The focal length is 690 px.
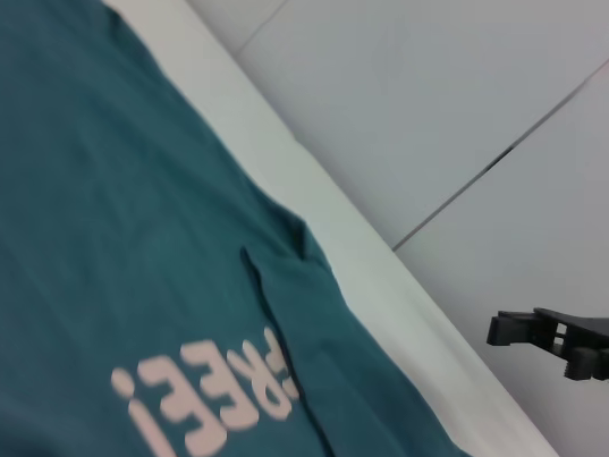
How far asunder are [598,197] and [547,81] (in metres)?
0.160

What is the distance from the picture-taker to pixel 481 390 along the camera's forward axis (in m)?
0.769

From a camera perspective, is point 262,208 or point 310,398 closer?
point 310,398

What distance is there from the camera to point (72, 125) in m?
0.458

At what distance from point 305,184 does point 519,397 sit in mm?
396

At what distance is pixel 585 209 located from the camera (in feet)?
2.874

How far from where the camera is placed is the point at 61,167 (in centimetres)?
40.9

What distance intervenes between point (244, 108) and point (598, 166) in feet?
1.454

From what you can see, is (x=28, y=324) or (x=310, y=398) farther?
(x=310, y=398)

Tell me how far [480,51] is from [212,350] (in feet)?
2.208

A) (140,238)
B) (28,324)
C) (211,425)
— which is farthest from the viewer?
(140,238)

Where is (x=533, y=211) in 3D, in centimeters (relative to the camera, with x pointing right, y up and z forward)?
(29.4, 2.2, 90.0)

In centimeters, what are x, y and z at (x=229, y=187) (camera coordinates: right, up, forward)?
(-6.3, 3.5, 58.3)

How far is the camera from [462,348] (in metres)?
0.833

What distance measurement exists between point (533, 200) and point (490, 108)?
0.132 meters

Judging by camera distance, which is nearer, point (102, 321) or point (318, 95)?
point (102, 321)

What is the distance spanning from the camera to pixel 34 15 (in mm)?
540

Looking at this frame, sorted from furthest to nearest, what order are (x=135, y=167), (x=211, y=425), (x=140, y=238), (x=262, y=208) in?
(x=262, y=208)
(x=135, y=167)
(x=140, y=238)
(x=211, y=425)

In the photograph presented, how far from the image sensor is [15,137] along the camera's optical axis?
1.287 ft

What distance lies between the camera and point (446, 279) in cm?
94.3

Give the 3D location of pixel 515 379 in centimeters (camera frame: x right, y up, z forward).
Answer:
(27.2, -19.5, 90.5)

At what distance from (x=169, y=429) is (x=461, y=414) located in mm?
413

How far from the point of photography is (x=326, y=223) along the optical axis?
0.766m
